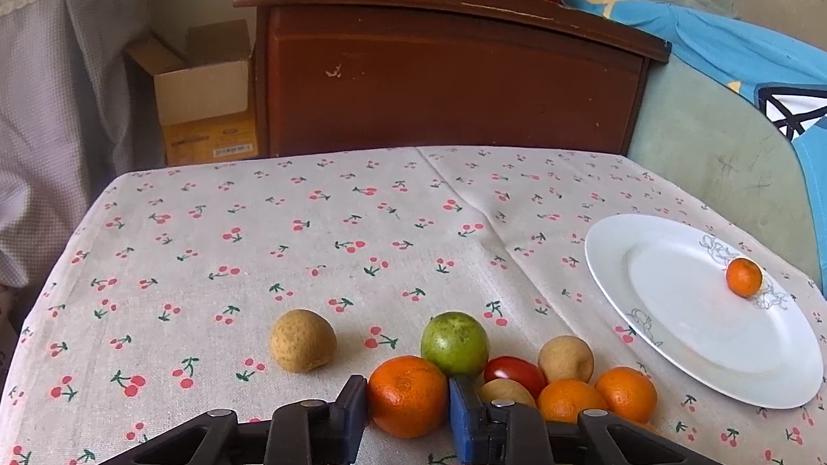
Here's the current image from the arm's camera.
> When swapping the brown round fruit at (301, 340) and the green fruit at (455, 343), which object travels toward the left of the frame: the green fruit at (455, 343) or the brown round fruit at (301, 340)?
The green fruit
> To push the red tomato at (515, 376) closer to the brown round fruit at (301, 340), which way in the camera image should the gripper shove it, left or right?
Left
